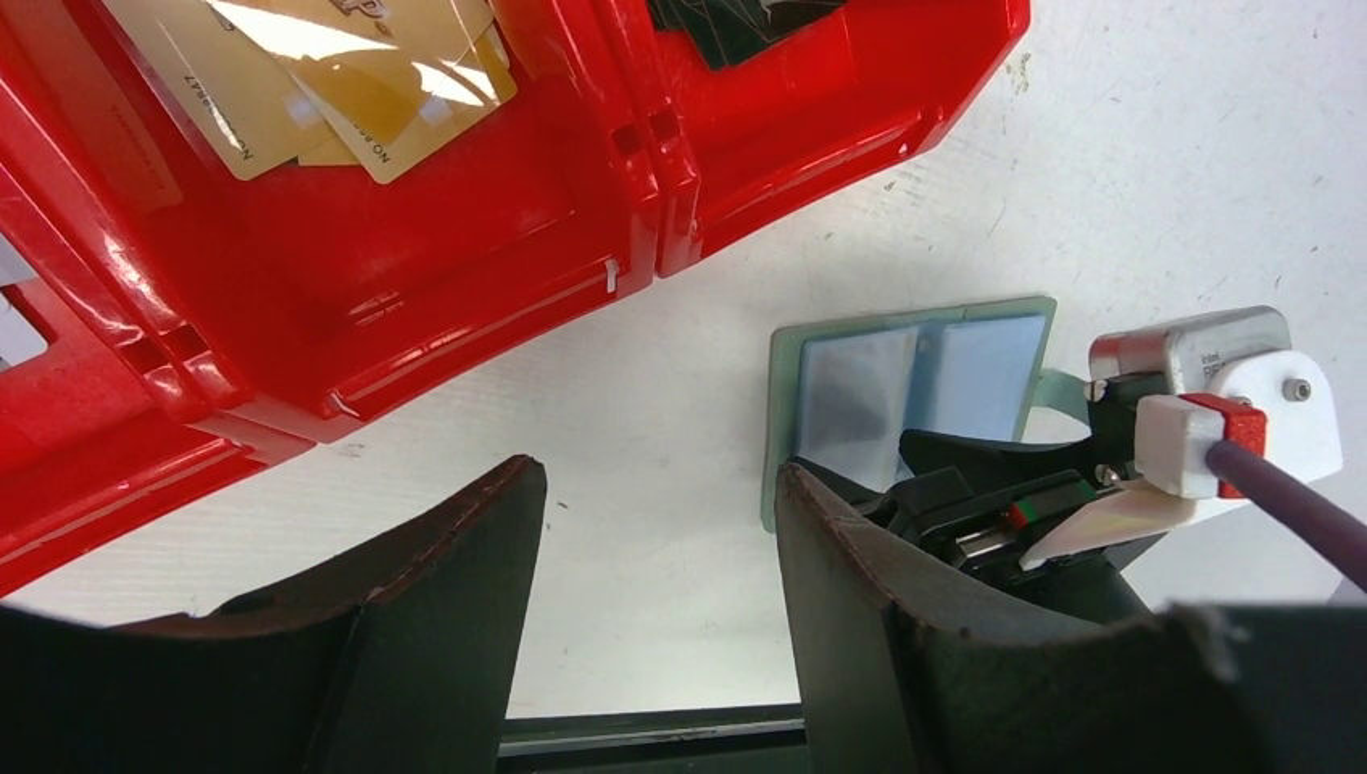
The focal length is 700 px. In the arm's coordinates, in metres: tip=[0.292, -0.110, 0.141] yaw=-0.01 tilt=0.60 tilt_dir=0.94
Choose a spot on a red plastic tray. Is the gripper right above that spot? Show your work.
Red plastic tray: pixel (771, 129)
Going straight down, the gripper lands at: (540, 310)
Error right in the image ≈ 0.087 m
Error up in the image ≈ 0.064 m
Image right, in the arm's axes = (cos(yaw), sin(yaw)) = (cos(-0.01), sin(-0.01)) = (1.000, -0.010)
Image up, in the arm's axes = (-sin(yaw), cos(yaw)) = (0.010, 1.000)
Move = error right × image right + error up × image up = 0.087 × (1.000, -0.010) + 0.064 × (0.010, 1.000) = (0.088, 0.063) m
Goal = tip + move = (0.292, -0.110) + (0.088, 0.063) = (0.380, -0.047) m
Length of the move = √(0.088² + 0.063²) = 0.108 m
Lined up (within 0.02 m)? 0.108 ≥ 0.02, so no
